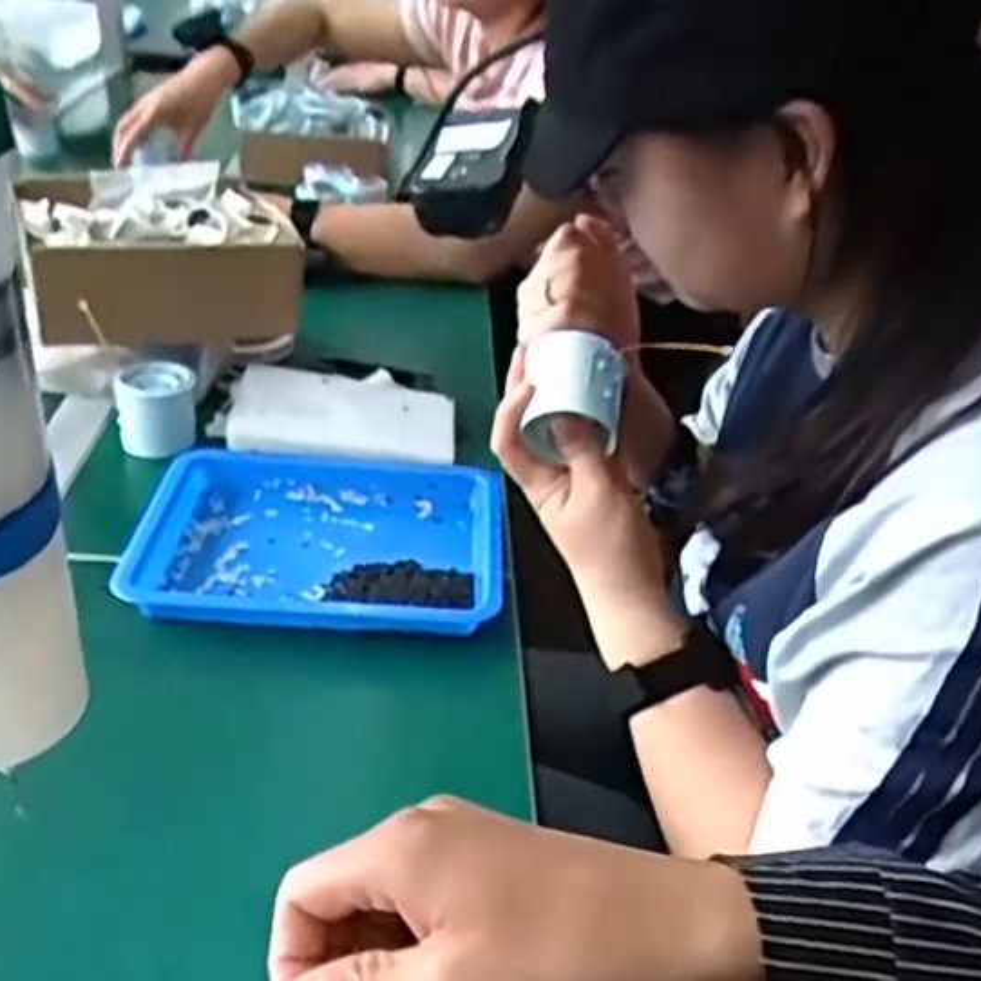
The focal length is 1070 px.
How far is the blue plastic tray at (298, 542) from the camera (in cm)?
66.7
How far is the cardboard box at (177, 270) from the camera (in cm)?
83.5
